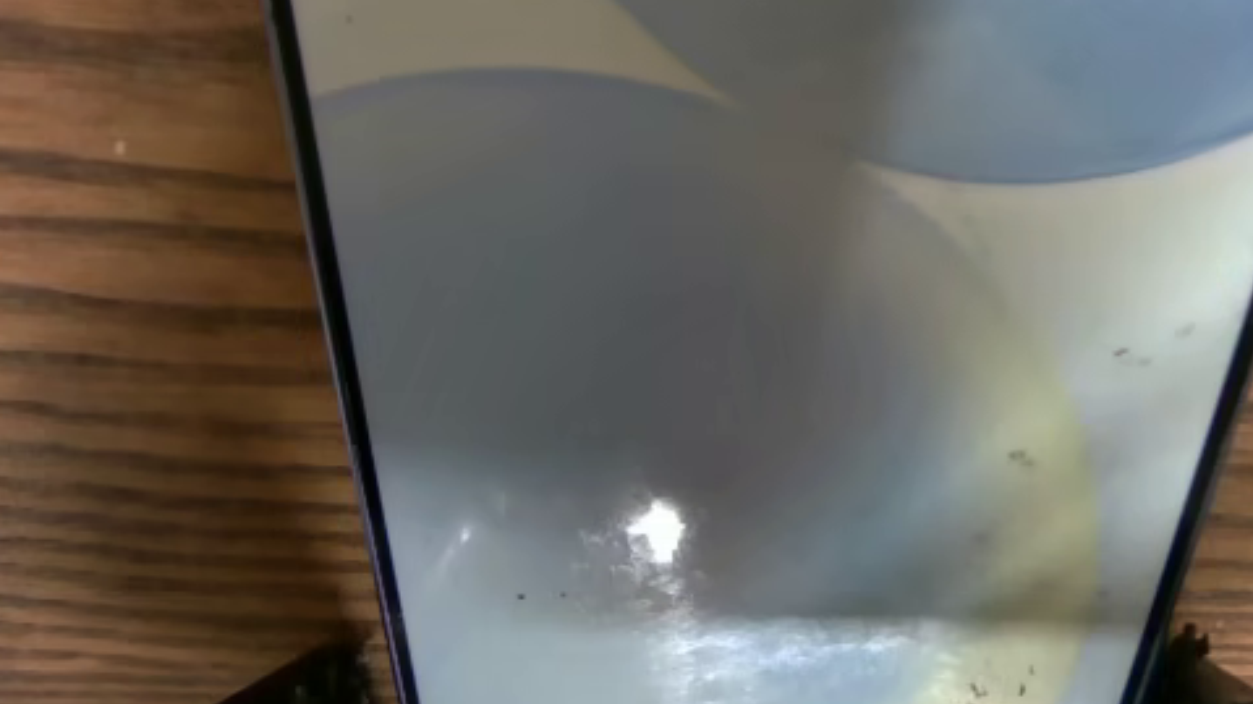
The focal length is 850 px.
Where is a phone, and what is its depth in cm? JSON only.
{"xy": [804, 200], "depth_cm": 6.4}
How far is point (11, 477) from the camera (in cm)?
8.5
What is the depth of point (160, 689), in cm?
9.8
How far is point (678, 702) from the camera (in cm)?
8.7
